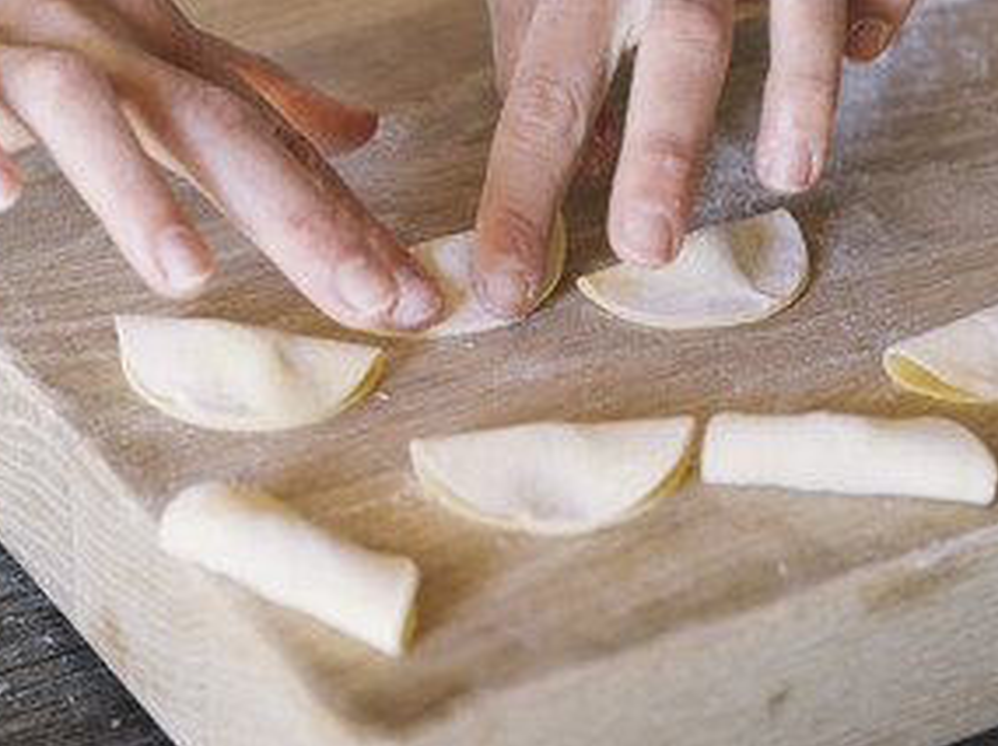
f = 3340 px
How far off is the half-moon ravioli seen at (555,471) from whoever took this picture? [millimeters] Around 760 millimeters.
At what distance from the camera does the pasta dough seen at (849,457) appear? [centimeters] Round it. Looks like 76 centimeters.
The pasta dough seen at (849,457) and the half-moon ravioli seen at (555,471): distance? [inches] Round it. I get 3 inches.
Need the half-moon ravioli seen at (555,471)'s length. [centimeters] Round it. I'd put the half-moon ravioli seen at (555,471) at 6 centimeters.
